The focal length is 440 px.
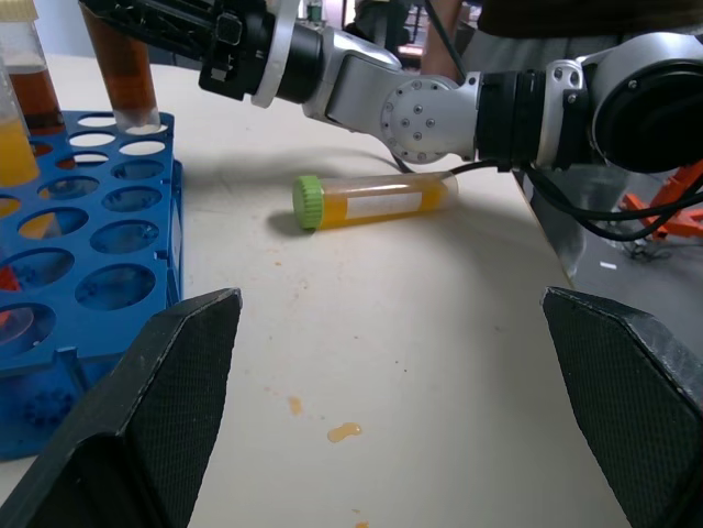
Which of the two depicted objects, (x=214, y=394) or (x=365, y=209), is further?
(x=365, y=209)

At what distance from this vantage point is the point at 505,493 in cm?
16.3

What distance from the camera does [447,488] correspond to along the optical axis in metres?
0.163

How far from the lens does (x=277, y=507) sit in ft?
0.498

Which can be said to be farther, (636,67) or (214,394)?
(636,67)

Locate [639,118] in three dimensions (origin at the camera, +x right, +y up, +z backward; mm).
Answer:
(164, 85, -244)

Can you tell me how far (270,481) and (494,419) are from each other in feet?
0.321

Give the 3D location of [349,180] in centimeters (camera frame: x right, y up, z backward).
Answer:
(-0.1, 5.9, -29.8)

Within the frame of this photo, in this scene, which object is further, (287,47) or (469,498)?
(287,47)

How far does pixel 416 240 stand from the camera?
301 millimetres

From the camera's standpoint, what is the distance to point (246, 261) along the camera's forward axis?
265mm

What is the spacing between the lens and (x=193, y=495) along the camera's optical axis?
73mm

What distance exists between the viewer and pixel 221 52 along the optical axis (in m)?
0.264

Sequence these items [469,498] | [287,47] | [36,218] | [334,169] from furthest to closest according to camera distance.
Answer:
1. [334,169]
2. [287,47]
3. [36,218]
4. [469,498]

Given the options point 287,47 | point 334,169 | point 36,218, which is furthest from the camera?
point 334,169

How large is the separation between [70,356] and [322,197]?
17.4cm

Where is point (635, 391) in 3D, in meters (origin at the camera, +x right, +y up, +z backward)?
(0.045, -0.020, -0.069)

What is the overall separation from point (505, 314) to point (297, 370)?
4.85 inches

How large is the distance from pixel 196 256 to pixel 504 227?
222 millimetres

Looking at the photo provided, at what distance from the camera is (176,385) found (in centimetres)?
6.8

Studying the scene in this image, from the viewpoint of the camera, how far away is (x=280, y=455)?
16.7 centimetres

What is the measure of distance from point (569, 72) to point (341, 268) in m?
0.188

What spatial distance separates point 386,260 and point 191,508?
21.8cm
